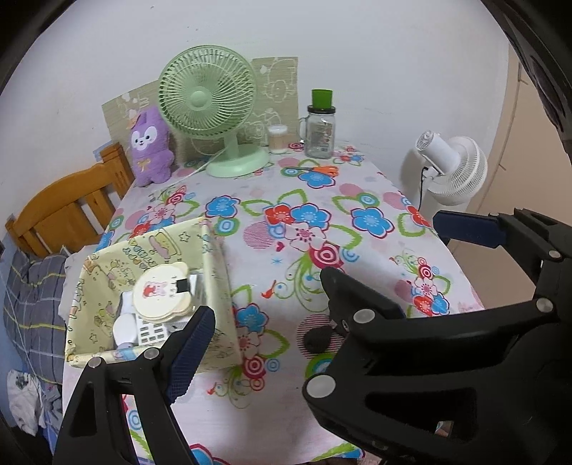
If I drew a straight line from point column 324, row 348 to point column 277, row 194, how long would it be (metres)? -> 0.310
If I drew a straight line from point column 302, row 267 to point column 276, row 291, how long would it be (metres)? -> 0.052
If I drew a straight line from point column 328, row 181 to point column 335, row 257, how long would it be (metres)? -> 0.214
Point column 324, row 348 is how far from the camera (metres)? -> 0.231
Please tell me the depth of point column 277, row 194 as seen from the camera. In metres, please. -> 0.435
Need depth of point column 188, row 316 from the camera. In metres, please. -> 0.219
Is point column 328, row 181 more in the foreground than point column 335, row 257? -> No.
